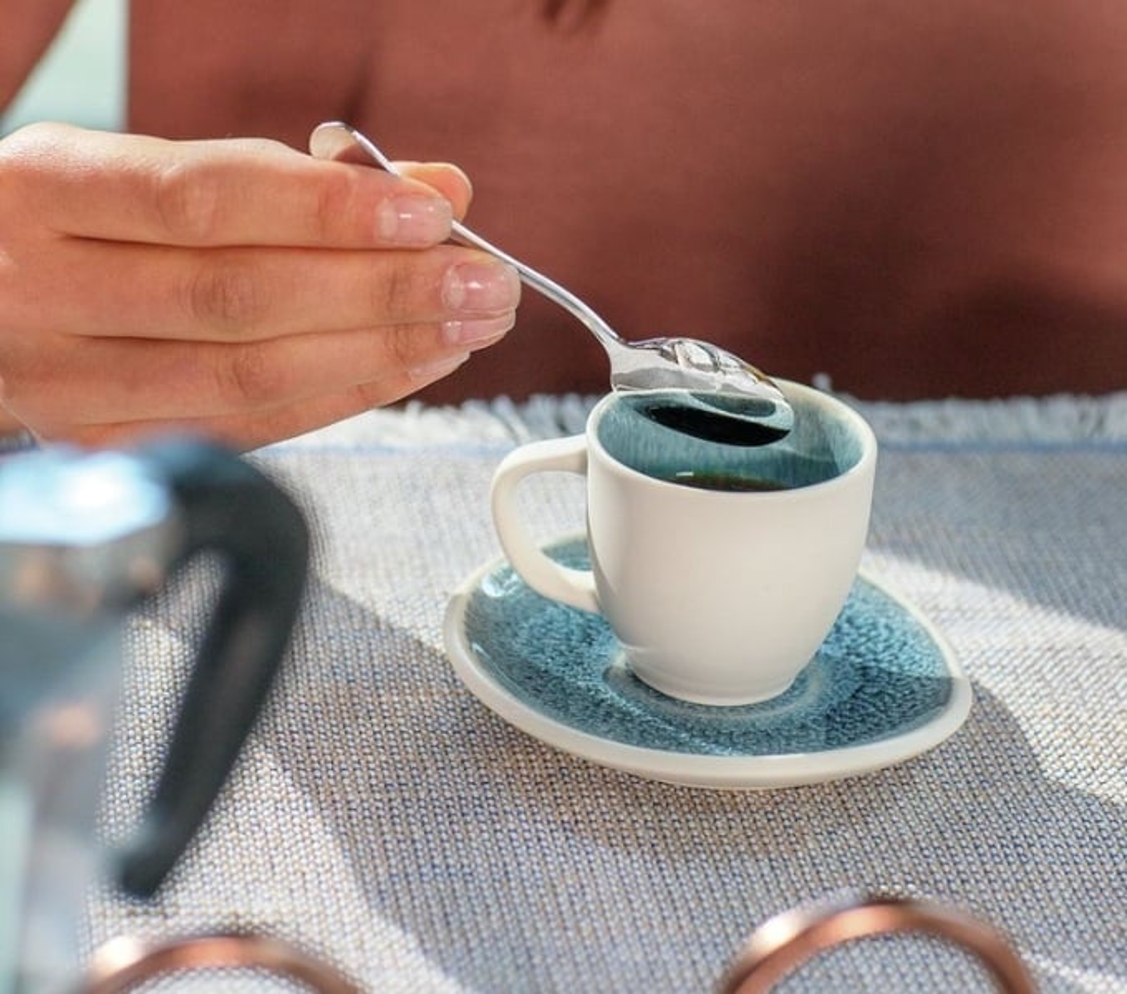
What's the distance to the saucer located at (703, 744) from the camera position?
Depth: 21.1 in.
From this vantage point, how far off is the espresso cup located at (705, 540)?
About 21.2 in from the camera.
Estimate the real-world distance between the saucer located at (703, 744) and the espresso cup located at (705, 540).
The distance is about 1.8 in.
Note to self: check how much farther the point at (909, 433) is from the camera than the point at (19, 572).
Depth difference is 14.4 in.
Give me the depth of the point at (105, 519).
I'd estimate 14.5 in.
